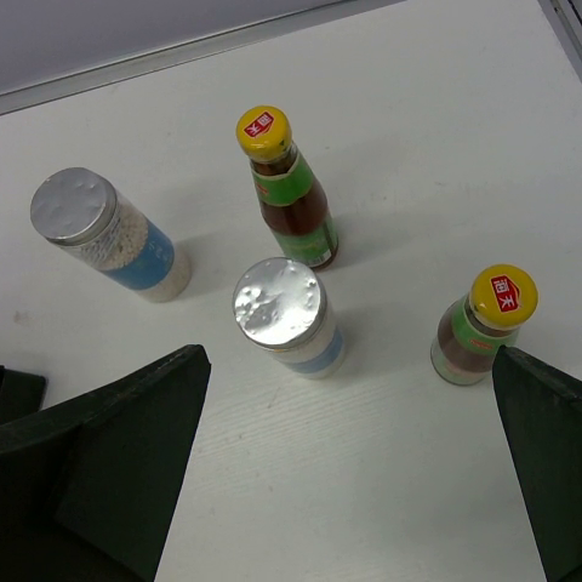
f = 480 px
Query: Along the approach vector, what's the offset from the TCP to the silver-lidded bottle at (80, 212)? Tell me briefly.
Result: 0.170 m along the approach axis.
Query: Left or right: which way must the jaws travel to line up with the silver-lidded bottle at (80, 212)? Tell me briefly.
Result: Left for the silver-lidded bottle at (80, 212).
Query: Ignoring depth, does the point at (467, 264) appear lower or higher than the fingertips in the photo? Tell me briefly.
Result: In the photo, the point at (467, 264) appears higher than the fingertips.
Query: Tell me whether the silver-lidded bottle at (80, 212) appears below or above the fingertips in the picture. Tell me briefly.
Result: In the picture, the silver-lidded bottle at (80, 212) is above the fingertips.
